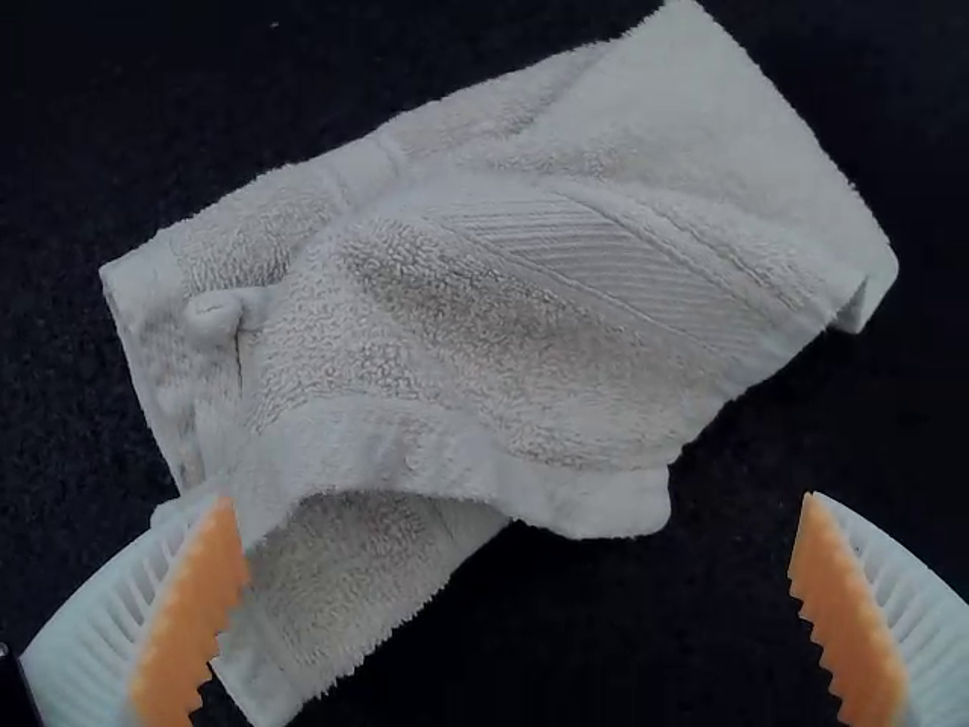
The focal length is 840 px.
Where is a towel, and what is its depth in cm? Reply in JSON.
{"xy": [500, 318], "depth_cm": 17.9}
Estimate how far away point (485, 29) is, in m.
0.265
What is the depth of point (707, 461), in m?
0.236
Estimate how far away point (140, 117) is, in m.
0.231
